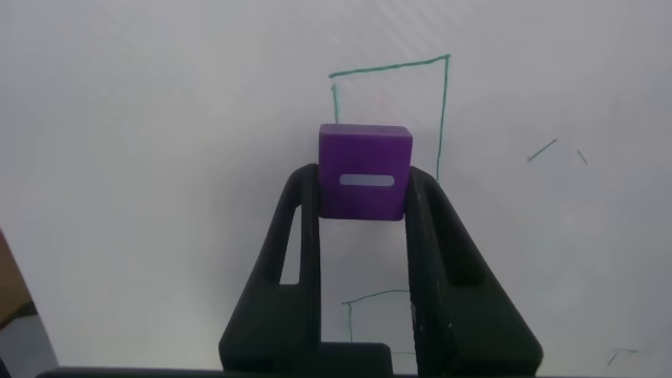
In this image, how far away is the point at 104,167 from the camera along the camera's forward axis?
0.477ft

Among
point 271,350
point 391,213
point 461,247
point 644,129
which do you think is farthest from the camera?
point 644,129

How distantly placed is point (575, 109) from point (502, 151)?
33 mm

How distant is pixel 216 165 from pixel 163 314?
0.09 m

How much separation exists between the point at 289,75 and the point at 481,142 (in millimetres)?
85

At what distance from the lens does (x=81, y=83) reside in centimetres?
13.1

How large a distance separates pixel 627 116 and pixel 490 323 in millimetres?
131

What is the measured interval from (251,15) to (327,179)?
0.218 ft

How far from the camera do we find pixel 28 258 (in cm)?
16.3

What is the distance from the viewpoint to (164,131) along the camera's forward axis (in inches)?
5.50

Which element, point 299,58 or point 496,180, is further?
point 496,180

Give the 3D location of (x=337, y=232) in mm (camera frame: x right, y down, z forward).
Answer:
(2, 19, 163)

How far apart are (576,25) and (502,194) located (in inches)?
2.82

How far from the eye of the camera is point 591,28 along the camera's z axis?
0.420ft

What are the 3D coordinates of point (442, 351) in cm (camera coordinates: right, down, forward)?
(2.3, 3.3, 7.0)

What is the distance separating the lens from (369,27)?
12.6cm

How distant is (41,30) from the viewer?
123 millimetres

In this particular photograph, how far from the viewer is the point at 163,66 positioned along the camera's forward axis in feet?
0.42

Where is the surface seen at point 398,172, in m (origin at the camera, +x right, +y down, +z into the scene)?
(0.022, -0.007, 0.113)

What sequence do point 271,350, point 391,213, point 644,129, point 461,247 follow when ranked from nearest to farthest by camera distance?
point 271,350 → point 461,247 → point 391,213 → point 644,129

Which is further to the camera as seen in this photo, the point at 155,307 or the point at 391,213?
the point at 155,307

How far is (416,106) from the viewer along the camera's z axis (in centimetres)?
13.9

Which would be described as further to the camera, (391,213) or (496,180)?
(496,180)
